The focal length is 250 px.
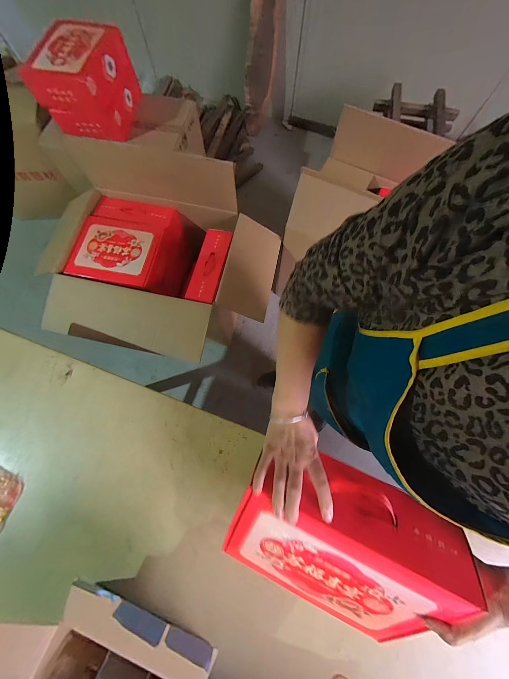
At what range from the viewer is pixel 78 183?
1.218m

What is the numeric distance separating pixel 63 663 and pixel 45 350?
713mm

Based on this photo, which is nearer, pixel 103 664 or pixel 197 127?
pixel 103 664

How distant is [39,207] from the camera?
151.3 centimetres

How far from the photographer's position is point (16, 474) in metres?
0.646

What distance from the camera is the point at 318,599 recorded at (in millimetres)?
456

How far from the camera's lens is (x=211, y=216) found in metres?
1.104

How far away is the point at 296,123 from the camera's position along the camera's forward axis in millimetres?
1981

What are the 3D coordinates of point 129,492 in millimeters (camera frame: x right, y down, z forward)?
(-317, 387, 629)

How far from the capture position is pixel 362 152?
1023 mm

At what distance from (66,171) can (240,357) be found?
4.061ft

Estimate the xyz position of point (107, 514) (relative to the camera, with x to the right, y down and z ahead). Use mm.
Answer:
(-362, 432, 613)

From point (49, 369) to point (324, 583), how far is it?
0.842 m

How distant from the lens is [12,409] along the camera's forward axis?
2.273 ft

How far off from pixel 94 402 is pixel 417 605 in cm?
78.9

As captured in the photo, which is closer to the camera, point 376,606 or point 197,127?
point 376,606

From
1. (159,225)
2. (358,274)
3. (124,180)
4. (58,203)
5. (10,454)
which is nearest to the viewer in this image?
(358,274)

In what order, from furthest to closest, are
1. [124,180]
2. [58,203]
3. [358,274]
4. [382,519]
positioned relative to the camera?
1. [58,203]
2. [124,180]
3. [382,519]
4. [358,274]

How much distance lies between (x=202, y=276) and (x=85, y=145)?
76.7cm

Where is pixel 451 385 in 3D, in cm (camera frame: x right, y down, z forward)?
(15.1, 3.5, 19.1)

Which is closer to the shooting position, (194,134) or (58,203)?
(194,134)

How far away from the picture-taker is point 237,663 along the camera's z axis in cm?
51.3
